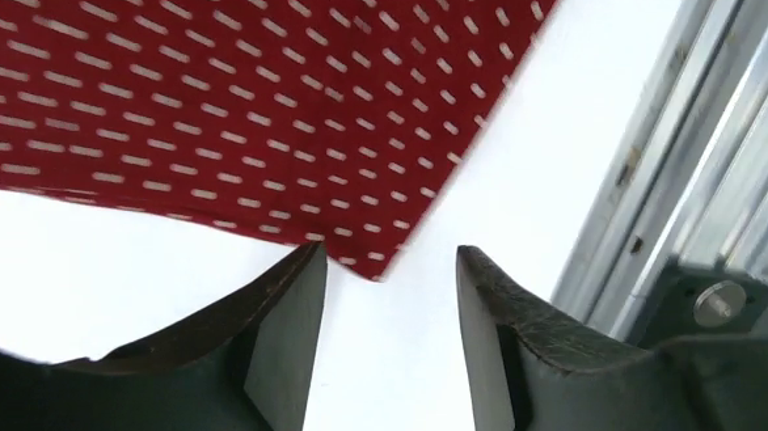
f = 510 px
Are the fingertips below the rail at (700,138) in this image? yes
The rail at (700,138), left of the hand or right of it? right
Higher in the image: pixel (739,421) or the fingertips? the fingertips
